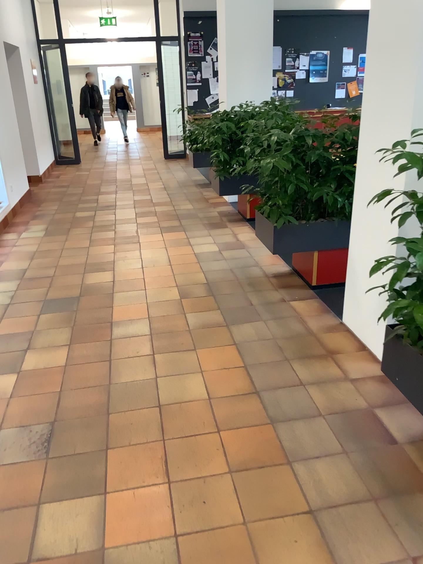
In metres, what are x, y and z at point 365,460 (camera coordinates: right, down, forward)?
(0.64, 0.76, 1.94)

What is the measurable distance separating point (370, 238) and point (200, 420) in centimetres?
129

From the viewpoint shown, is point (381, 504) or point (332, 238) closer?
point (381, 504)

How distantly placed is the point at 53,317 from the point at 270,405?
1.75 meters

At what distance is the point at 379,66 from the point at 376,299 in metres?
1.20

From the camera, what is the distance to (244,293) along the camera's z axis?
3561 mm

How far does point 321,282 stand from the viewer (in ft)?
11.4

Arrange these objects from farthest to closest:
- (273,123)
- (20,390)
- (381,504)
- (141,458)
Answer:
(273,123) > (20,390) > (141,458) > (381,504)

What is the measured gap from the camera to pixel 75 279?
12.8ft

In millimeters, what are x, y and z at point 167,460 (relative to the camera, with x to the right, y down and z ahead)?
(-183, 784, 1993)

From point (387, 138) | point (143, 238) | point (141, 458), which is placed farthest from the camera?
point (143, 238)

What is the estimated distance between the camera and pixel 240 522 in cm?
169

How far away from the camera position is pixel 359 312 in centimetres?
281

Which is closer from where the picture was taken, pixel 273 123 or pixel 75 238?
pixel 273 123

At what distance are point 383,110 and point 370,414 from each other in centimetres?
147

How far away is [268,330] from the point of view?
3012 millimetres

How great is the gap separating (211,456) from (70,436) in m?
0.66

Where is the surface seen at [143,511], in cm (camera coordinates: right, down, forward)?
(-25, 88, 175)

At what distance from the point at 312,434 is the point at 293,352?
700 millimetres

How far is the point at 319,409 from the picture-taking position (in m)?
2.25

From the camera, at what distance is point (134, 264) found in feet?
13.7

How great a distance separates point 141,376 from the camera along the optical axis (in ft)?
8.46

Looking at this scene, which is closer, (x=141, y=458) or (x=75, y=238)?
(x=141, y=458)
